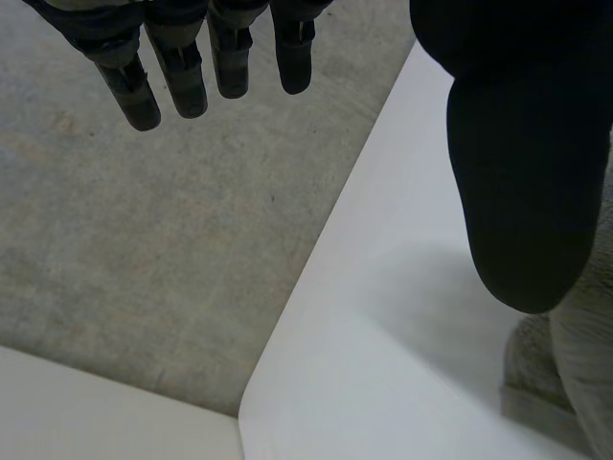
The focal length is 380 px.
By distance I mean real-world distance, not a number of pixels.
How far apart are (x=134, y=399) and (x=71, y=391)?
84 millimetres

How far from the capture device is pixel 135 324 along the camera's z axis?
0.58m

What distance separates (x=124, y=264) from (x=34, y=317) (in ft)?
0.47

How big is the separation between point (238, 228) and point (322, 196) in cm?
15.0

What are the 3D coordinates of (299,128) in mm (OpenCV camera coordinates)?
(-13, -171, 616)

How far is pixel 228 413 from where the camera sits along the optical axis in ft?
2.07

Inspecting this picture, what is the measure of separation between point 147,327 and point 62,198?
8.92 inches

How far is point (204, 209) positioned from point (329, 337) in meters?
0.28

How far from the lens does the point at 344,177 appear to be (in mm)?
647

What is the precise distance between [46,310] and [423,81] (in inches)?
25.48

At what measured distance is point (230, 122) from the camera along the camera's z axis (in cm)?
58.4

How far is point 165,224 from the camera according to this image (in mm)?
575

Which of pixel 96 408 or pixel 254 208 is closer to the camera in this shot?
pixel 96 408

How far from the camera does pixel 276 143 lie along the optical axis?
0.61 metres

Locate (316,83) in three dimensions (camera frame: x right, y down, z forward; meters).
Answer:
(0.015, -0.245, 0.616)

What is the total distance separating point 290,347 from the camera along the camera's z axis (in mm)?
550

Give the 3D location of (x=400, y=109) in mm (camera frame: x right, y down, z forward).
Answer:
(144, -191, 579)

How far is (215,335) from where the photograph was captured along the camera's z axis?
61.7 cm

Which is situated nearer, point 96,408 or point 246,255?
point 96,408

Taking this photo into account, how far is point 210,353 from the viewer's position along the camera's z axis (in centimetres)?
61.8
